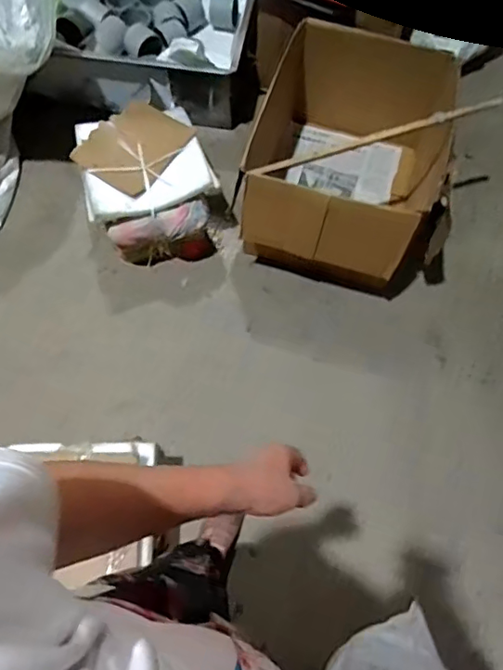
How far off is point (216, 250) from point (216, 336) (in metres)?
0.29

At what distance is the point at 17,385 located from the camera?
53.99 inches

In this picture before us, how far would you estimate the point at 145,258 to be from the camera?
5.011 ft

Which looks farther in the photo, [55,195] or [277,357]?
[55,195]

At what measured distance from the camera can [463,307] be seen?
152.8cm

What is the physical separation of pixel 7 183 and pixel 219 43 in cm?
87.7

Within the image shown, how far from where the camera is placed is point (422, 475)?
1.32 metres

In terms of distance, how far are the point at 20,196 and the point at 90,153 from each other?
33.6 cm

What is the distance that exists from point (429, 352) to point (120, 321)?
2.801ft

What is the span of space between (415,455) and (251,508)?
98.1 cm

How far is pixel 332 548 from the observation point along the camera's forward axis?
1229mm

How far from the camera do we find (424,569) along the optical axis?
1.25 meters

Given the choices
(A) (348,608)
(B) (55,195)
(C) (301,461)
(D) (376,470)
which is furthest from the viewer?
(B) (55,195)

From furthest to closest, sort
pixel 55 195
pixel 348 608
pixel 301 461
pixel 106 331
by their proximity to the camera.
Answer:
1. pixel 55 195
2. pixel 106 331
3. pixel 348 608
4. pixel 301 461

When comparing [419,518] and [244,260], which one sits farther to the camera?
[244,260]

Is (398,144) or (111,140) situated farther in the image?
(398,144)

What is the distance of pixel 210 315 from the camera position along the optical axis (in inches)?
58.84

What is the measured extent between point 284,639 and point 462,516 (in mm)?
510

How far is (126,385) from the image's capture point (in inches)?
54.48

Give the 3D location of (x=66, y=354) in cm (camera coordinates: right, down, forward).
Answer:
(-50.0, 5.4, 143.3)

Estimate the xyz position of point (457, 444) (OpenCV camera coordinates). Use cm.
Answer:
(52.2, 27.7, 134.8)

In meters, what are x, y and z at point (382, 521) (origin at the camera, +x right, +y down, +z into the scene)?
(0.315, 0.447, 1.274)

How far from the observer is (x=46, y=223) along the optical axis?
1.62m
